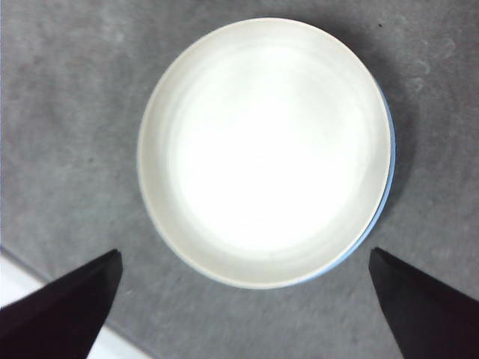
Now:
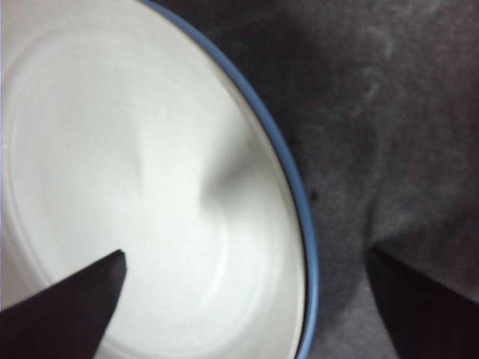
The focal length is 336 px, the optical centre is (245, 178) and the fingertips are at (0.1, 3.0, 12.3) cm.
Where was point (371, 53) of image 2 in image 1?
[419, 71]
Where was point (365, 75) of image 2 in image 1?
[416, 81]
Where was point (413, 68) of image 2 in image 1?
[438, 79]
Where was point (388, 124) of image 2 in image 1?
[426, 104]
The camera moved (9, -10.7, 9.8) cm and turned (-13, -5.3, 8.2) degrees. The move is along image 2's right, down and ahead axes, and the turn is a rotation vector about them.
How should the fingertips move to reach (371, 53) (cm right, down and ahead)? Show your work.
In image 1: (419, 71)
Lens distortion: small
Without the rotation = (419, 71) rotated by (13, 5.3, -8.2) degrees = (459, -63)
Parallax in y = -63 - 53 = -116 px
Pixels from centre = -63 - 178 = -241 px
Depth = (focal length × move down - pixels from centre × move ahead) / parallax = (336 × (-10.7) - (-241) × 9.8) / (-116) = (-3595.2 - (-2361.8)) / (-116) = -1233.4 / (-116) = 10.6 cm
Right of the camera = (x - centre x) × depth / focal length = (371 - 245) × 10.6 / 336 = 4.0 cm
Down from the camera = (y - centre y) × depth / focal length = (53 - 178) × 10.6 / 336 = -3.9 cm
Offset = (right, down, depth) - fingertips = (4.0, -3.9, 10.6) - (0.1, 3.0, 12.3) = (3.9, -6.9, -1.7) cm
Would closing now pinch that exact spot? no
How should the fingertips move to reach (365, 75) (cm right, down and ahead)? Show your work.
In image 1: (416, 81)
Lens distortion: small
Without the rotation = (416, 81) rotated by (13, 5.3, -8.2) degrees = (455, -49)
Parallax in y = -49 - 75 = -124 px
Pixels from centre = -49 - 178 = -227 px
Depth = (focal length × move down - pixels from centre × move ahead) / parallax = (336 × (-10.7) - (-227) × 9.8) / (-124) = (-3595.2 - (-2224.6)) / (-124) = -1370.6 / (-124) = 11.1 cm
Right of the camera = (x - centre x) × depth / focal length = (365 - 245) × 11.1 / 336 = 4.0 cm
Down from the camera = (y - centre y) × depth / focal length = (75 - 178) × 11.1 / 336 = -3.4 cm
Offset = (right, down, depth) - fingertips = (4.0, -3.4, 11.1) - (0.1, 3.0, 12.3) = (3.9, -6.4, -1.2) cm
Would closing now pinch that exact spot? no
